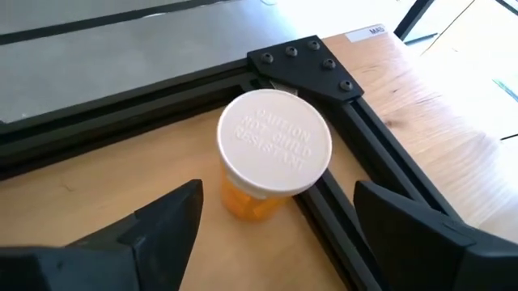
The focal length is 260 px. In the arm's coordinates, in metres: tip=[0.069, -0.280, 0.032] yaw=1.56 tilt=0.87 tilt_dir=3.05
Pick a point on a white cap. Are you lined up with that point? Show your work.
White cap: pixel (275, 149)
Going straight down, the gripper lands at: (281, 188)
Gap right in the image ≈ -0.005 m
Gap up in the image ≈ 0.009 m
Image right, in the arm's axes = (cos(yaw), sin(yaw)) = (cos(1.56), sin(1.56)) = (0.011, 1.000)
Image up, in the arm's axes = (-sin(yaw), cos(yaw)) = (-1.000, 0.011)
Move = gap right × image right + gap up × image up = -0.005 × (0.011, 1.000) + 0.009 × (-1.000, 0.011) = (-0.009, -0.005) m
Goal = tip + move = (0.069, -0.280) + (-0.009, -0.005) = (0.060, -0.285) m
Distance to move = √((-0.009)² + (-0.005)²) = 0.010 m
Lined up (within 0.02 m)? 0.010 < 0.02, so yes
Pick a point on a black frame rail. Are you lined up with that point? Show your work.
Black frame rail: pixel (340, 203)
Going straight down, the gripper lands at: (281, 188)
Gap right in the image ≈ 0.038 m
Gap up in the image ≈ 0.004 m
Image right, in the arm's axes = (cos(yaw), sin(yaw)) = (cos(1.56), sin(1.56)) = (0.011, 1.000)
Image up, in the arm's axes = (-sin(yaw), cos(yaw)) = (-1.000, 0.011)
Move = gap right × image right + gap up × image up = 0.038 × (0.011, 1.000) + 0.004 × (-1.000, 0.011) = (-0.004, 0.038) m
Goal = tip + move = (0.069, -0.280) + (-0.004, 0.038) = (0.065, -0.242) m
Distance to move = √((-0.004)² + 0.038²) = 0.038 m
Lined up (within 0.02 m)? 0.038 ≥ 0.02, so no
